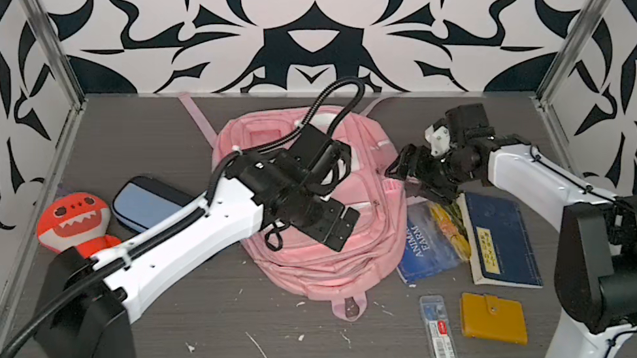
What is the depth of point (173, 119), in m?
1.219
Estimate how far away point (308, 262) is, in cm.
90.1
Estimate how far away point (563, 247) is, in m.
0.541
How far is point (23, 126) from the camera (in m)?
1.060
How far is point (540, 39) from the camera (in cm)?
116.1
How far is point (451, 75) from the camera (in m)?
1.258
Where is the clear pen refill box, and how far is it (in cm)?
(438, 328), 85.5 cm
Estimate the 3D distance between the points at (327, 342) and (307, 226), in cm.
26.7
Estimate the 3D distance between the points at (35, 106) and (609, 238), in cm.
110.1
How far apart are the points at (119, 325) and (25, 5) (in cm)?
86.2
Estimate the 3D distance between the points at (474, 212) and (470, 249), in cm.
8.0
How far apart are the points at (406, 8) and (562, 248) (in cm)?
71.0
